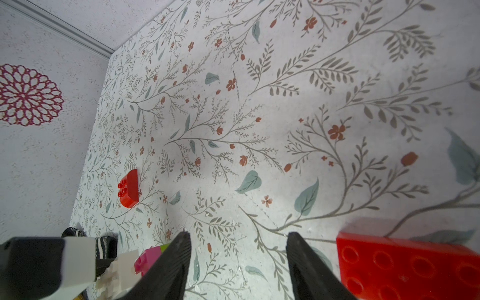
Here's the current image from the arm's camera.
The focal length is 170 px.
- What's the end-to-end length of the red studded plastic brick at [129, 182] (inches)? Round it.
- around 2in
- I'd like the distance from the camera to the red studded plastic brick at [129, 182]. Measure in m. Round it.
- around 0.32m
